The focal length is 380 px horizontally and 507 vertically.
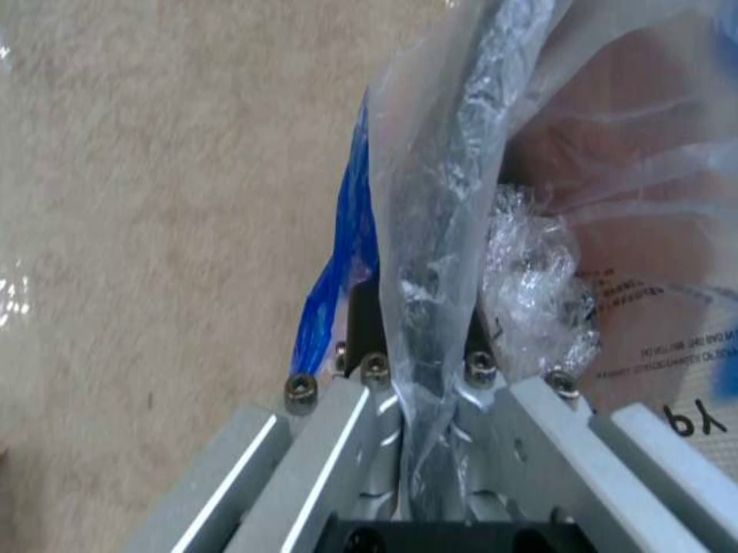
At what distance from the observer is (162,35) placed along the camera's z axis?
0.434m

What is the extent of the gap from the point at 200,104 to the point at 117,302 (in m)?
0.194

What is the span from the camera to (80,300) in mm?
405

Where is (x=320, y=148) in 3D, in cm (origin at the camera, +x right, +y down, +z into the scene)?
(-5.9, -11.4, 45.7)

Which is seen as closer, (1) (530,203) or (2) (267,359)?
(1) (530,203)

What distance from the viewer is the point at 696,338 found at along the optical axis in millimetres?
174

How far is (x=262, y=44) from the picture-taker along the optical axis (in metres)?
0.453

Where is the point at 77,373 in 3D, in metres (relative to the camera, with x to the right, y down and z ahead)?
(-0.316, 0.083, 0.400)

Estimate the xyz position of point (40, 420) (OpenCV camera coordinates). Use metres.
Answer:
(-0.350, 0.119, 0.392)

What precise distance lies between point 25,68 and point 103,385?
0.276m

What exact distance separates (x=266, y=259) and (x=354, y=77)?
0.665 ft

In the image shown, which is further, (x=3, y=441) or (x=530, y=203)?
(x=3, y=441)

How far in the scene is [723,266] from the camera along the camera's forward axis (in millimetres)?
169

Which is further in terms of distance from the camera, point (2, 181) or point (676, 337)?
point (2, 181)

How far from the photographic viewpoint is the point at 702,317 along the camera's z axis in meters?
0.173

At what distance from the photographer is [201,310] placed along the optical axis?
42.4cm

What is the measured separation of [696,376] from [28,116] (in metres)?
0.600

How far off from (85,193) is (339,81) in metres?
0.306

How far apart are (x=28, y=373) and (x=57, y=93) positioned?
0.233 metres

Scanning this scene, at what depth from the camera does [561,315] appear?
0.654 ft

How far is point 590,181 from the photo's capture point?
195mm
